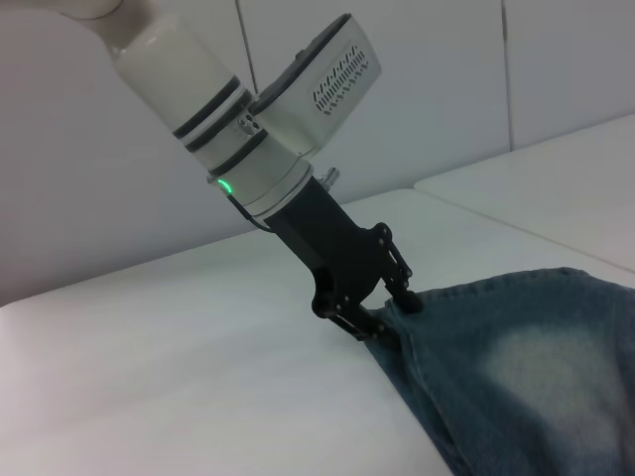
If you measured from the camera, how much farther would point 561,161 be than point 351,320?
Approximately 410 mm.
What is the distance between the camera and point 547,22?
Approximately 896 mm.
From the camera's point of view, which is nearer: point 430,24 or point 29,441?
Point 29,441 is closest.
